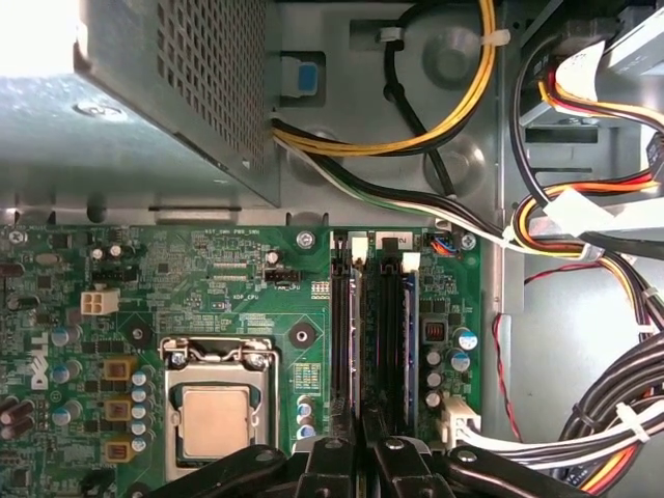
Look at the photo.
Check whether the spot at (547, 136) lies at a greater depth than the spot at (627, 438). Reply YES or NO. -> YES
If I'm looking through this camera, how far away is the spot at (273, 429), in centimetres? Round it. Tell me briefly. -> I'd say 18 cm.
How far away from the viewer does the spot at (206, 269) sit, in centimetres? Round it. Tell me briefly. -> Maybe 19 cm.
